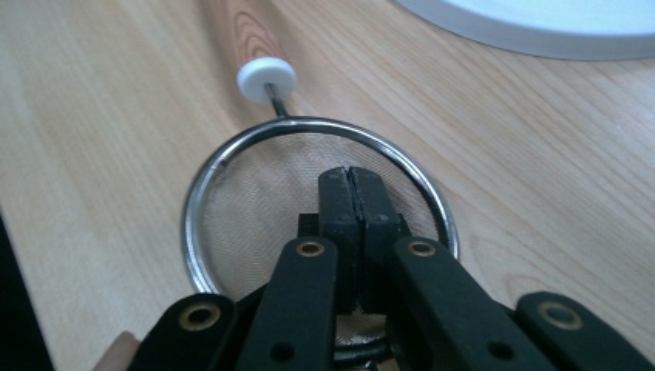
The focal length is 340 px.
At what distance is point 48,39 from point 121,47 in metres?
0.039

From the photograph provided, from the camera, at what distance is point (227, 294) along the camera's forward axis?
104 mm

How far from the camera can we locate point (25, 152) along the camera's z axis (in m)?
0.134

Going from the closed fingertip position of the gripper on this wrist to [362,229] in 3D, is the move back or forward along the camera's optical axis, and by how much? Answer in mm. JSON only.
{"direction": "back", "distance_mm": 32}

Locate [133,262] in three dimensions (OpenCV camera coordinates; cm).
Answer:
(-6.5, 2.6, 11.3)

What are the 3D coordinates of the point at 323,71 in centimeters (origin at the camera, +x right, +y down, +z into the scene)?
(-0.1, -4.7, 13.8)

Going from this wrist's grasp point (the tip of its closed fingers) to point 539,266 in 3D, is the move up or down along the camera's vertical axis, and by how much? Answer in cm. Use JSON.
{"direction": "down", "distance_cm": 1.8}

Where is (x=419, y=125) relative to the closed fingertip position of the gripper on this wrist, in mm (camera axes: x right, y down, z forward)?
(26, -29, 13)

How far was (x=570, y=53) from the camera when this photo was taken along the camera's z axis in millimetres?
129

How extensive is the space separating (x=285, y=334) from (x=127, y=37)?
0.538 ft

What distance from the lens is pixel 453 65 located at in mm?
135

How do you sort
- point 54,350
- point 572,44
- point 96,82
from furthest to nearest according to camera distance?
1. point 96,82
2. point 572,44
3. point 54,350

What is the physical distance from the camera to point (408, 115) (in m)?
0.127

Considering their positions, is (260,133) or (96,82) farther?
(96,82)

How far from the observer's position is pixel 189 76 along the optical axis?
143mm

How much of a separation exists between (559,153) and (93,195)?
16.9 cm

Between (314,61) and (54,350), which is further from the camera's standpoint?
(314,61)

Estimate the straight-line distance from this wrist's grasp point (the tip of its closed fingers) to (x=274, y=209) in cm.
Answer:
2.7

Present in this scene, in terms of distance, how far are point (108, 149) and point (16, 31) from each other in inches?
3.68

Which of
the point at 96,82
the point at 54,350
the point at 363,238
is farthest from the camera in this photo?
the point at 96,82

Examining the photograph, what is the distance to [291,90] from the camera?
12.1 centimetres

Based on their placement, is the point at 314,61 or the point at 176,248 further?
the point at 314,61

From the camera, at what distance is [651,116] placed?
0.392 feet

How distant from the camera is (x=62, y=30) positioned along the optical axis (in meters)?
0.161

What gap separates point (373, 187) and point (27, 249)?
0.123 meters

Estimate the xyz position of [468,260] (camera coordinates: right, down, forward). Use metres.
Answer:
(0.045, 0.024, 0.105)

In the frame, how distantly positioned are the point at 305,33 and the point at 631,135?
13.0 centimetres
